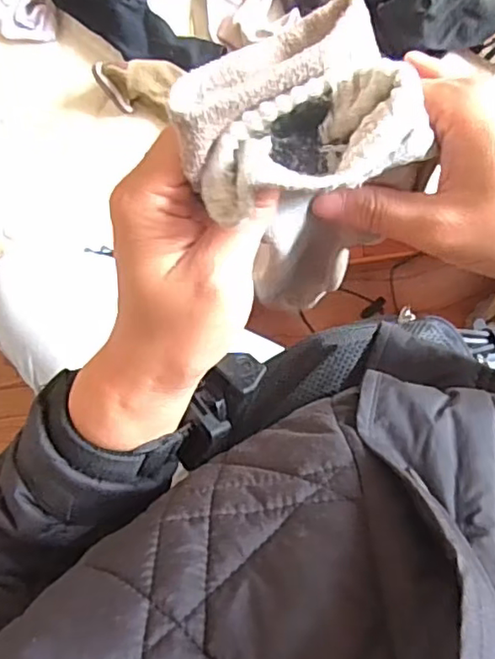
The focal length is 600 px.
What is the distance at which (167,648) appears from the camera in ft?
0.552

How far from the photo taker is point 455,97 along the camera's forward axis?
22.2 centimetres

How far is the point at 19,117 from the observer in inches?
25.86

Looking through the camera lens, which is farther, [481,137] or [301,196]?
[301,196]

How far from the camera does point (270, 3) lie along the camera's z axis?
1.954 ft

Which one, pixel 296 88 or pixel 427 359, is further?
pixel 427 359

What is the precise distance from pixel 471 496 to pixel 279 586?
0.300 ft

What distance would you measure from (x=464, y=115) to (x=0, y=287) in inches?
20.34

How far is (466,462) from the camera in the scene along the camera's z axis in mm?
237

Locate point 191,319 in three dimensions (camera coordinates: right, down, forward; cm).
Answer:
(-2.1, -0.4, 22.4)

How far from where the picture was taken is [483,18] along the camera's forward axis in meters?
0.515

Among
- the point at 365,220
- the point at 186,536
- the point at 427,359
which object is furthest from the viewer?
the point at 427,359

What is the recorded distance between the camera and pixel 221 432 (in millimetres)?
300

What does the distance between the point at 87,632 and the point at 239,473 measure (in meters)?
0.079

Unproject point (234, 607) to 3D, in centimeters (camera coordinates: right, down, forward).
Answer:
(-0.4, 8.1, 17.6)

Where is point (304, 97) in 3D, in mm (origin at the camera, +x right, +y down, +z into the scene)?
(18, -75, 189)

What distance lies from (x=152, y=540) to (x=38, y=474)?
3.87 inches

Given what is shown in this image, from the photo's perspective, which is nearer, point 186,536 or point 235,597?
point 235,597

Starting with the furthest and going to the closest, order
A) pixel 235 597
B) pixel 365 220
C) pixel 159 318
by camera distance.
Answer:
pixel 365 220, pixel 159 318, pixel 235 597

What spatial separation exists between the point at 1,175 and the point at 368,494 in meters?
0.592

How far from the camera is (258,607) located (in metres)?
0.174

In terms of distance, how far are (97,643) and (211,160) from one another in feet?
0.497

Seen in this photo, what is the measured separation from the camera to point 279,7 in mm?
592
